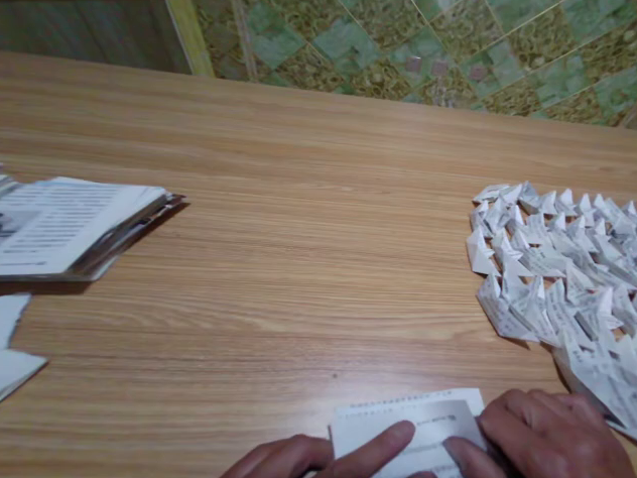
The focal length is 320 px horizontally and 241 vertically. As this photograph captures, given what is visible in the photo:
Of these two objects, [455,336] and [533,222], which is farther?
[533,222]

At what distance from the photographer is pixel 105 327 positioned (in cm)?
30.8

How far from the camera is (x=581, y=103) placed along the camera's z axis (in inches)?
63.90

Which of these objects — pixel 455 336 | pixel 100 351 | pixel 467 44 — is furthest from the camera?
pixel 467 44

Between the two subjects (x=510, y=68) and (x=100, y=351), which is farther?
(x=510, y=68)

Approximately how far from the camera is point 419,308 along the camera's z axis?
0.925ft

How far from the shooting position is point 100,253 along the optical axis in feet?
1.131

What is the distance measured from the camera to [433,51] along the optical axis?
5.383 feet

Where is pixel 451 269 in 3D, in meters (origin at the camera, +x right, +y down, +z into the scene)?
(0.139, 0.044, 0.317)

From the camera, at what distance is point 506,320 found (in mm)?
243

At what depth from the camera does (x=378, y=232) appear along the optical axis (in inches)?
14.80

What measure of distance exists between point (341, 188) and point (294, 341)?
0.928ft

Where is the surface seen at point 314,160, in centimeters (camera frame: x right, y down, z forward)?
(-0.3, -17.3, 54.3)

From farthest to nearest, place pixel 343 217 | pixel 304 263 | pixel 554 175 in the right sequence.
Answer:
pixel 554 175 > pixel 343 217 > pixel 304 263

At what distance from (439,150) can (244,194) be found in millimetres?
373

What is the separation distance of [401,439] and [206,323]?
0.187 m

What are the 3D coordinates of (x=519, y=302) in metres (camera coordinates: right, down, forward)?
(0.186, 0.081, 0.264)

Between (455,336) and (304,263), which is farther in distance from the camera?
(304,263)

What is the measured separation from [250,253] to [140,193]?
0.137 m

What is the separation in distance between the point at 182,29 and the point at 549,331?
8.066 ft

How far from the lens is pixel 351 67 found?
73.00 inches

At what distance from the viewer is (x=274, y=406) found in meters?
0.237

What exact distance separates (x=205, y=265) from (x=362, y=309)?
0.164 m
